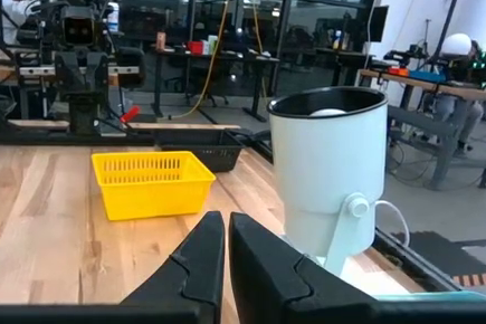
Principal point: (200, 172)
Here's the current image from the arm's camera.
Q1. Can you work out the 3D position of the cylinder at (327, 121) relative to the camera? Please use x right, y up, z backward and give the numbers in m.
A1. [0.107, 0.039, -0.299]

